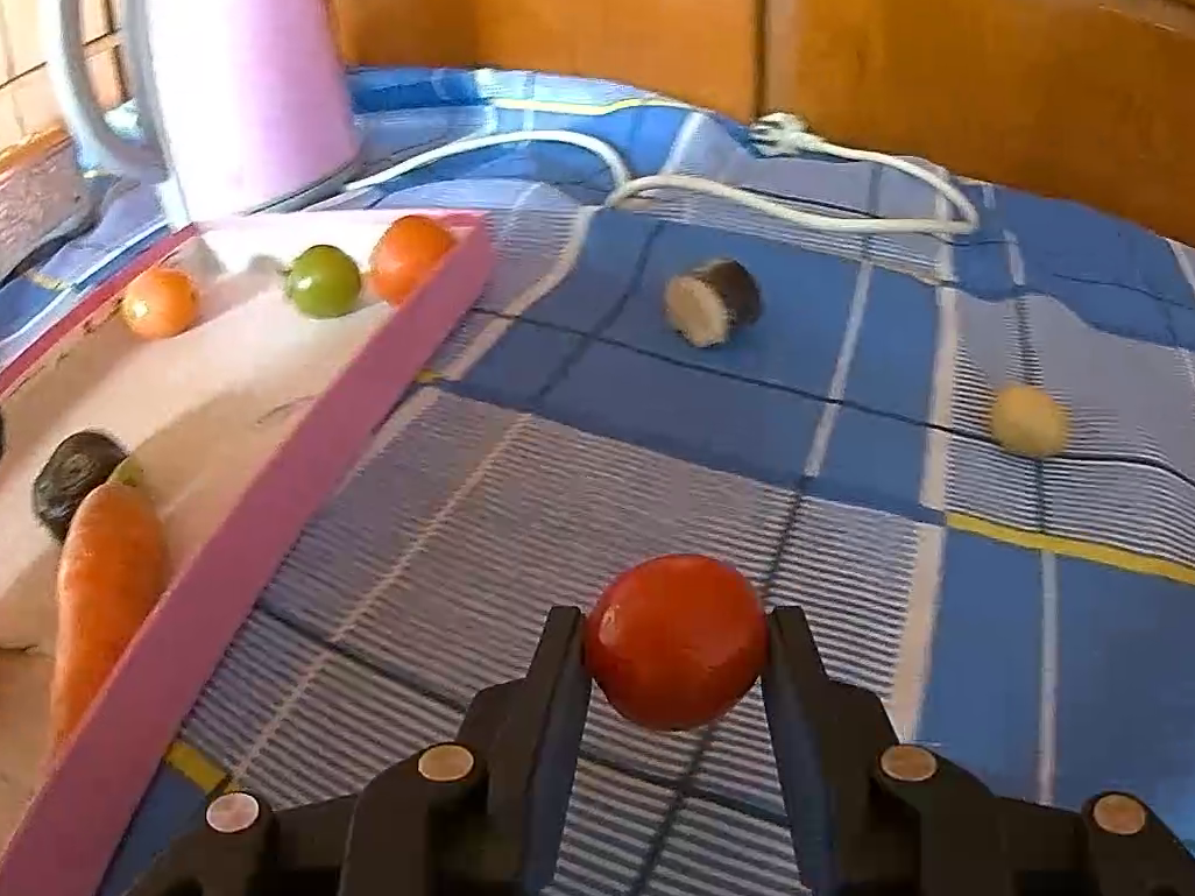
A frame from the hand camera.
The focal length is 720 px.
The arm nudges the carrot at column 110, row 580 directly toward the red tomato at column 679, row 628. In which image direction does the carrot move, left or right? Right
If a robot misplaced the red tomato at column 679, row 628 onto the carrot's location, which direction in the image fixes it, right or left? Right
